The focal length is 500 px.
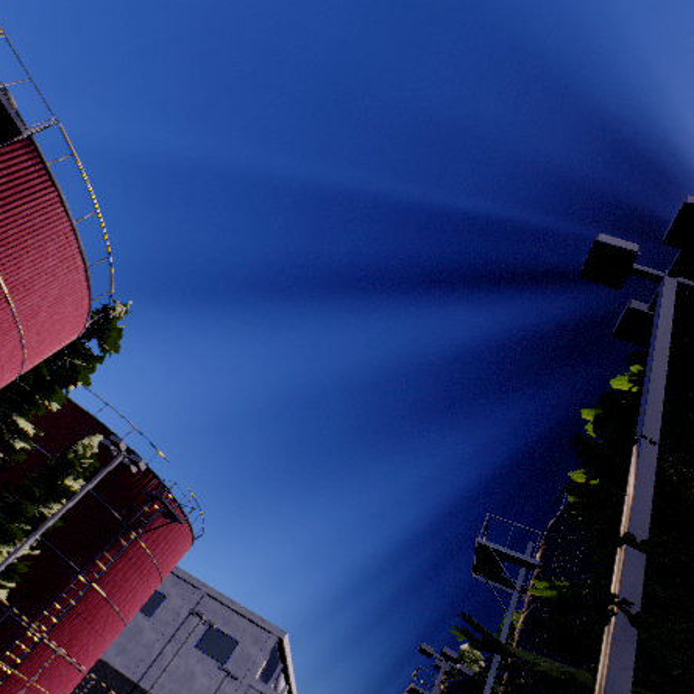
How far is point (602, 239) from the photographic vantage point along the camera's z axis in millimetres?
7372

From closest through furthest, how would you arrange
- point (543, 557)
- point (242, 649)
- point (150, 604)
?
point (543, 557), point (242, 649), point (150, 604)

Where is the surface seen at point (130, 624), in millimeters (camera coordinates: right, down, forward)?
(-23144, 30220, 54632)

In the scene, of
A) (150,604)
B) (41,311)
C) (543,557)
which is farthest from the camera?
(150,604)

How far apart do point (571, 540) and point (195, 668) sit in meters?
52.4

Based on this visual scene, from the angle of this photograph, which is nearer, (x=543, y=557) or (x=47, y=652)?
(x=543, y=557)

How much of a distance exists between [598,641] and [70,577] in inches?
1191

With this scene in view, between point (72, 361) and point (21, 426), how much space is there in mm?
3942

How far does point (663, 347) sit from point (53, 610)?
102 feet

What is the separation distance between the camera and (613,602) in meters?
3.65

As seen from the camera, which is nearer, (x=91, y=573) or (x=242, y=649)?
(x=91, y=573)

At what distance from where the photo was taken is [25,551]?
23.3 m

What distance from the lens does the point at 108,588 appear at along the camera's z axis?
94.7ft

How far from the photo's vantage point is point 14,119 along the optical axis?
14.8 meters

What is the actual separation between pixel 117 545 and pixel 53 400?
9329mm

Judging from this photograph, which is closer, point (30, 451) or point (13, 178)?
point (13, 178)

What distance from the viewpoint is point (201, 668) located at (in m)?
51.5

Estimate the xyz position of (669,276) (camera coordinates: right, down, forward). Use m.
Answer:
(4.85, -1.03, 7.16)

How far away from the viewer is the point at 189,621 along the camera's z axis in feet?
180

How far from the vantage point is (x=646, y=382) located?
564 centimetres

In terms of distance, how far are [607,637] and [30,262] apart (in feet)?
65.1

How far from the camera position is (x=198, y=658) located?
171 ft

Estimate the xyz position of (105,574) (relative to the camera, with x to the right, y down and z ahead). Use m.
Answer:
(-13.41, 12.89, 28.58)
